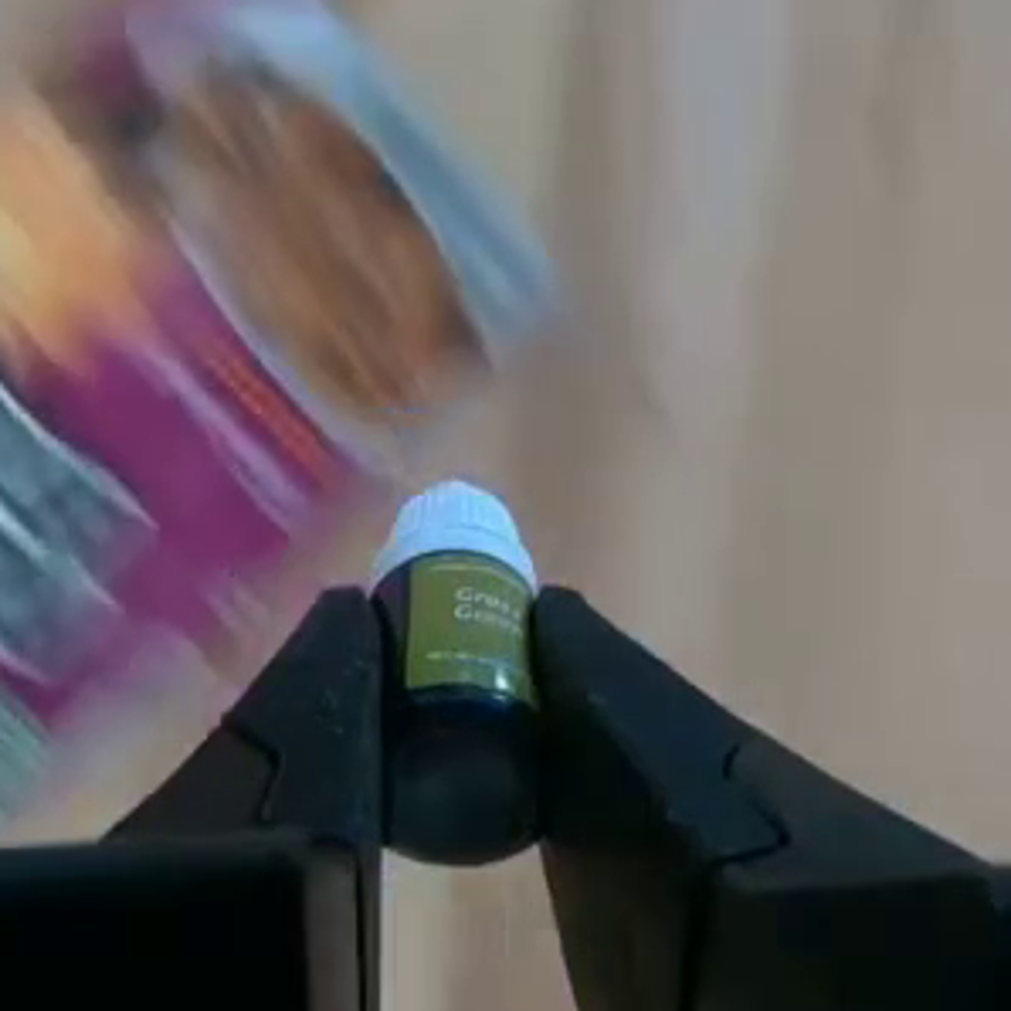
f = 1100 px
What's the distance from my viewpoint to the small bottle? Reply in plain English. The small bottle has a depth from the camera of 4.1 inches.
How wide is the small bottle from the gripper's point of view? Reply in plain English. From the image, the width of the small bottle is estimated at 0.4 inches.
